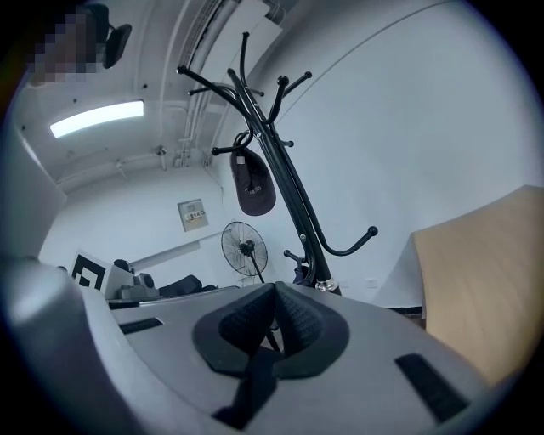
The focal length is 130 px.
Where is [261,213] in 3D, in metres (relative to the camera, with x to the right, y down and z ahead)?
(-0.047, -0.021, 0.455)

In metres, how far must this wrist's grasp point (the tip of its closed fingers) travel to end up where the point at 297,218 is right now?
0.185

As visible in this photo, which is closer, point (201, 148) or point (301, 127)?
point (301, 127)

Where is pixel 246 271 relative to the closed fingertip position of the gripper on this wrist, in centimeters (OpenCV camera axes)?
(-44.9, 80.5, 190.7)

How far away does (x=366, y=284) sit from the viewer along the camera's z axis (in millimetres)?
1006

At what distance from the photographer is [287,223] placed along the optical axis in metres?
1.570

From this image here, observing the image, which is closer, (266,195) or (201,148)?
(266,195)

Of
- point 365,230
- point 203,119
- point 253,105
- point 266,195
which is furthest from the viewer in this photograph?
point 203,119

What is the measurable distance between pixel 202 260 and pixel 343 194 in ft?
8.296

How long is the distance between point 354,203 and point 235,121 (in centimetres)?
213.3

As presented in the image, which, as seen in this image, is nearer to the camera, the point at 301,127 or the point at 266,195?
the point at 266,195

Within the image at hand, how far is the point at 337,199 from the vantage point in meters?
1.039

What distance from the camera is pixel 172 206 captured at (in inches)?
84.52

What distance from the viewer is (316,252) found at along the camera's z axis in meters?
0.266

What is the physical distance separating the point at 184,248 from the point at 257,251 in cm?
144.3

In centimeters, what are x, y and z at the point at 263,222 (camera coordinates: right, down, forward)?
(-17.5, 4.1, 194.5)

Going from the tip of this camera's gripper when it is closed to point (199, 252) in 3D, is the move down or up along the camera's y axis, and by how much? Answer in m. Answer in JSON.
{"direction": "down", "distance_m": 0.591}

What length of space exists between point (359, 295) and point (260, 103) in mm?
2573

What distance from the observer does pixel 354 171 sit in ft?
2.869

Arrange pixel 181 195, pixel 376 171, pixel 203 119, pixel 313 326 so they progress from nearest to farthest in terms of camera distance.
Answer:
pixel 313 326, pixel 376 171, pixel 203 119, pixel 181 195

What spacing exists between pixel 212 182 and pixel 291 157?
2251 mm

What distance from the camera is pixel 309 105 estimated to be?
3.082ft

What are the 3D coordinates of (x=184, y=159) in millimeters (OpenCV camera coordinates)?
(-1967, -1310, 2310)

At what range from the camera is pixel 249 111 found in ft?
0.924

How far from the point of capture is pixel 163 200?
2.067m

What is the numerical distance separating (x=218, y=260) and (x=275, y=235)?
141.2 centimetres

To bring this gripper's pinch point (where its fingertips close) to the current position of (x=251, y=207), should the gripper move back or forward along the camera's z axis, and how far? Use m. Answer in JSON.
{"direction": "forward", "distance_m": 0.342}
